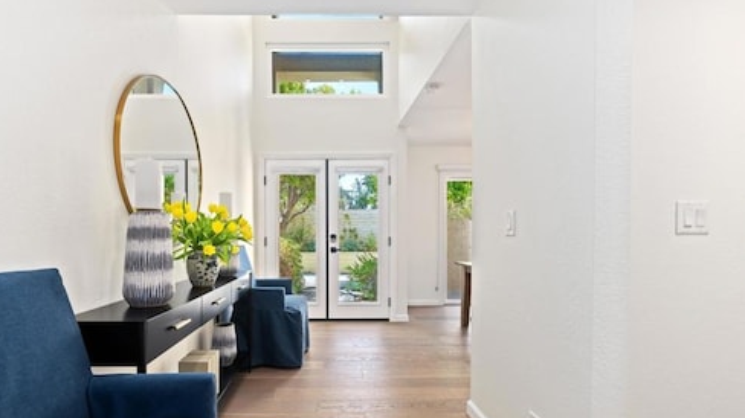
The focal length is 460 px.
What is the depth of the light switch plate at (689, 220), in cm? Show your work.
Endpoints: (690, 201), (690, 235)
True size ≈ 12.9 cm
Size in pixels = 235 - 201 = 34 px
Distance from the camera = focal length × true size / size in pixels = 460 × 12.9 / 34 = 174.5 cm
